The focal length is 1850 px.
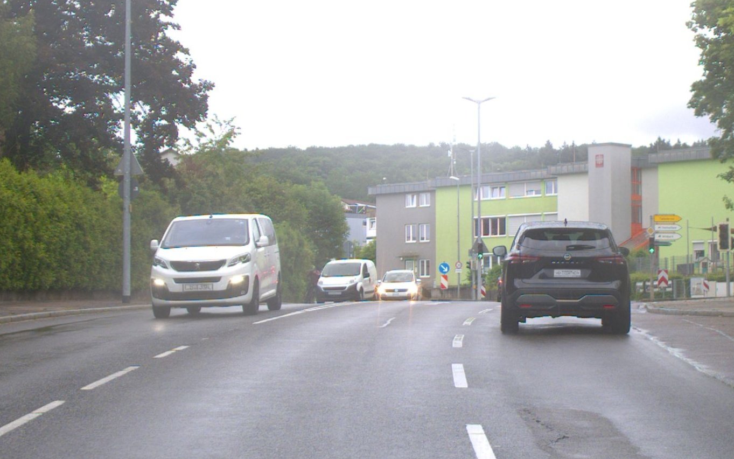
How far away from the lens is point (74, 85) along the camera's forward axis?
5384 centimetres

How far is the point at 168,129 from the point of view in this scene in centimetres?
5737

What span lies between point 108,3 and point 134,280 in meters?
7.88

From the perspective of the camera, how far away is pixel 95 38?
5009 cm

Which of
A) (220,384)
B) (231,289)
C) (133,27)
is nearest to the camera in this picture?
(220,384)

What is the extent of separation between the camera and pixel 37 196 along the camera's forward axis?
43.1 meters

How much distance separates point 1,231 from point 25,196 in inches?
72.5

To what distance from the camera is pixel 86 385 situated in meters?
16.5

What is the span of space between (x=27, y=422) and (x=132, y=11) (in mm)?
44218

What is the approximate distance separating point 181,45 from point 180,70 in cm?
257

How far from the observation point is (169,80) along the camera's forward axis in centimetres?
5414

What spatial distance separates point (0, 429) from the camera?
1314 cm

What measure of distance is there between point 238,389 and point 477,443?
13.5 ft

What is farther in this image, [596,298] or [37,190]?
[37,190]

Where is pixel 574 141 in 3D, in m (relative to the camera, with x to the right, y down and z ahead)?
(2.84, -1.19, 25.12)

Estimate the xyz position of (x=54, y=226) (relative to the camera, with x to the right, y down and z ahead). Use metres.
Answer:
(-7.47, -0.08, 44.17)

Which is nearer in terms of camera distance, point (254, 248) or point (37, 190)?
point (254, 248)

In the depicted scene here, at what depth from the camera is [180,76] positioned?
53.3m

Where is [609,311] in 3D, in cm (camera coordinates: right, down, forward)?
(331, 111, 2512)

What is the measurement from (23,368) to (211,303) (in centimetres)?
1429

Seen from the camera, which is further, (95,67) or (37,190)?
(95,67)

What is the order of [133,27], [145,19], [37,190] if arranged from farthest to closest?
[133,27] → [145,19] → [37,190]

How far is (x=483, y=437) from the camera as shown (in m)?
12.4
